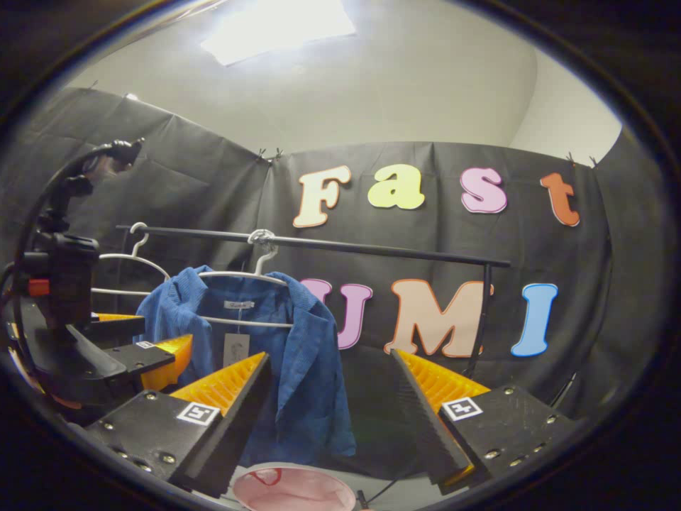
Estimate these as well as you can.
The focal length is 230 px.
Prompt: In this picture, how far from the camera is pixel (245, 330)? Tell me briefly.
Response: That's 13.8 in.

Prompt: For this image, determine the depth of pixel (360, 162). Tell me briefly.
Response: Roughly 38.8 in from the viewpoint.

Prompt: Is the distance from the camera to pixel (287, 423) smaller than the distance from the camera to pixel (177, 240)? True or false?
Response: True

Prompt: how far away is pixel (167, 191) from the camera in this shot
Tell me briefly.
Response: The camera is 26.3 in from pixel (167, 191).

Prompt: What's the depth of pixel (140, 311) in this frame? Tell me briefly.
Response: Looks like 8.9 in.

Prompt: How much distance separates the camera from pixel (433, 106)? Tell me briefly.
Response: About 34.3 in.

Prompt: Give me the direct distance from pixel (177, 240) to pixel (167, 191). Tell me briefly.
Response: They're about 9.4 in apart.

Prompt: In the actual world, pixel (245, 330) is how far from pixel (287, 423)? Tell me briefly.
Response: About 10.6 in.

